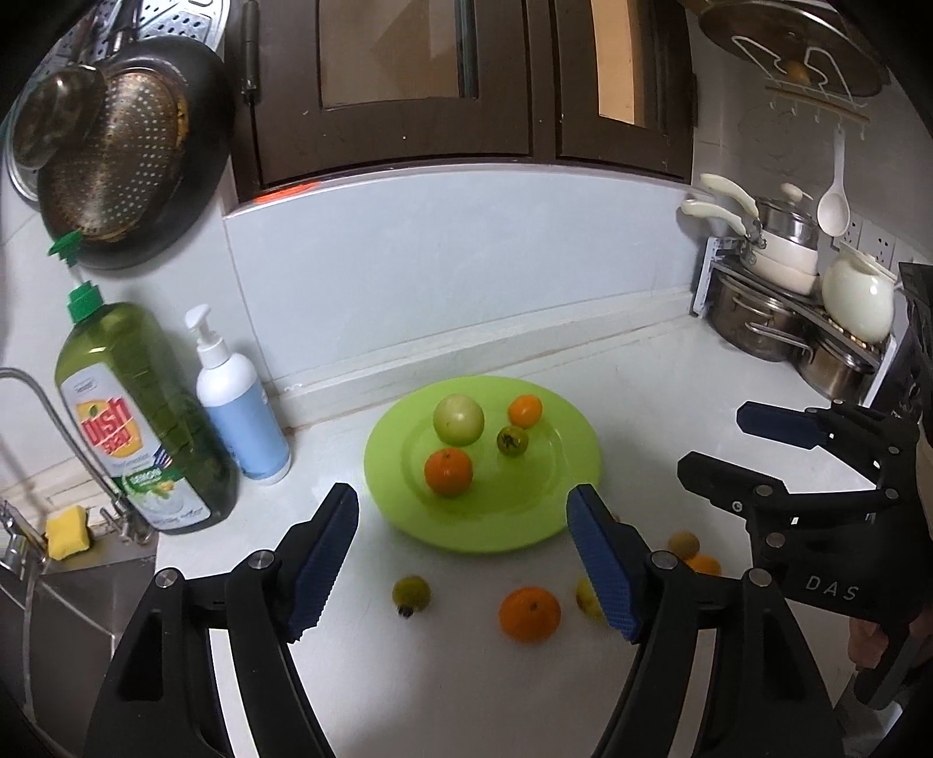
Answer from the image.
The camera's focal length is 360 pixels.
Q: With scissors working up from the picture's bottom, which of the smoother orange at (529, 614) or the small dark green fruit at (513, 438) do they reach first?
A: the smoother orange
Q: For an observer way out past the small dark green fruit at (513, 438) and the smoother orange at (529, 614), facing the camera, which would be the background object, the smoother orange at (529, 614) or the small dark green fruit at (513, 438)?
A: the smoother orange
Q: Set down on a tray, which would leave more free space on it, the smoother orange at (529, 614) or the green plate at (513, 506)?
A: the smoother orange
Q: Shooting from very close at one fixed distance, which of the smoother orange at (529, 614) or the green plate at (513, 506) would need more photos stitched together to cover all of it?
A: the green plate
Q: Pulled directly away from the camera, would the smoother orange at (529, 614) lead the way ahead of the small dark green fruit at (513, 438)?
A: no
